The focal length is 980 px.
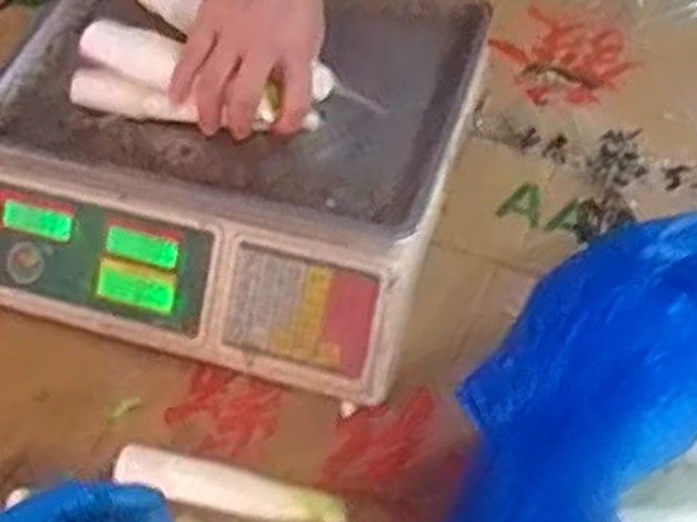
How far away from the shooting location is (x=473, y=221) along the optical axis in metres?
0.75

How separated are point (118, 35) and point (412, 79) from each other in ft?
0.69

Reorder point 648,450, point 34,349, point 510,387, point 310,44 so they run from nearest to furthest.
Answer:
point 648,450 → point 510,387 → point 310,44 → point 34,349

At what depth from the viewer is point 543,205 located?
0.77 metres

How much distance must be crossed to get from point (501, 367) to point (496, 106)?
41.1 cm

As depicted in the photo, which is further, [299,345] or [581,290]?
[299,345]

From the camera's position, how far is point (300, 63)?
645 mm

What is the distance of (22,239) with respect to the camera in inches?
28.51

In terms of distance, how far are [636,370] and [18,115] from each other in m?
0.49

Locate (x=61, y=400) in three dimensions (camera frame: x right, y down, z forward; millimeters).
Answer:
(-201, 98, 695)

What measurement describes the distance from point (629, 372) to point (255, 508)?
285 mm

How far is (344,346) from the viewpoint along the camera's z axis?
0.66 m

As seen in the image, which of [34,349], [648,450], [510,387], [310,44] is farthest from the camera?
[34,349]

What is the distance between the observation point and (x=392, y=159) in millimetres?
664

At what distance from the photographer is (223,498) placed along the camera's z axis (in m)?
0.63

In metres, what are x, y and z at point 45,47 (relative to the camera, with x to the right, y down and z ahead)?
(-0.229, -0.162, 0.744)

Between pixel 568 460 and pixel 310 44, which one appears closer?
pixel 568 460

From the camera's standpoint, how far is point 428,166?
648 millimetres

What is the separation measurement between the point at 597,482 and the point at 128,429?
365 millimetres

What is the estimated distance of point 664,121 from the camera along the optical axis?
820 millimetres

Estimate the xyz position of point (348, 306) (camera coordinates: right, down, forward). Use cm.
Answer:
(0.0, 3.0, 65.5)

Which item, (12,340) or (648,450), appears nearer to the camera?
(648,450)
